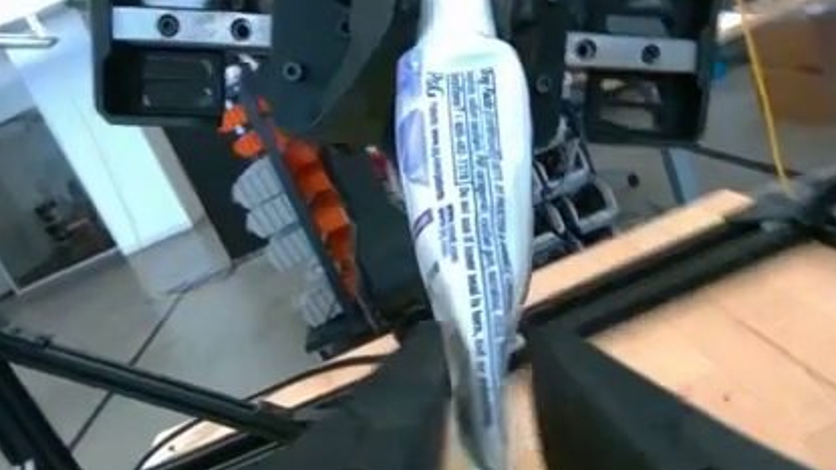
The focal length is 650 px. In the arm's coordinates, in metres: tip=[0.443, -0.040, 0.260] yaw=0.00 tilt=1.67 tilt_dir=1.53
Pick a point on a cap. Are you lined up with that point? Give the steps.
Cap: pixel (458, 3)
Spot straight below the gripper: (486, 347)
Offset right in the picture ≈ 0.018 m, after correcting for the viewing angle (in raw pixels, the point is left of the landing spot)
Offset up in the picture ≈ 0.019 m
Picture right, in the arm's axes = (cos(yaw), sin(yaw)) = (cos(0.00), sin(0.00)) = (1.000, 0.000)
Picture up, in the arm's axes = (-sin(yaw), cos(yaw)) = (0.000, 1.000)
Move = offset right · picture right + offset up · picture up = 0.018 · (1.000, 0.000) + 0.019 · (0.000, 1.000) = (0.018, 0.019) m
New position = tip + move = (0.443, -0.040) + (0.018, 0.019) = (0.461, -0.021) m
Length of the move = √(0.018² + 0.019²) = 0.026 m
Lined up (within 0.02 m)? 0.026 ≥ 0.02, so no
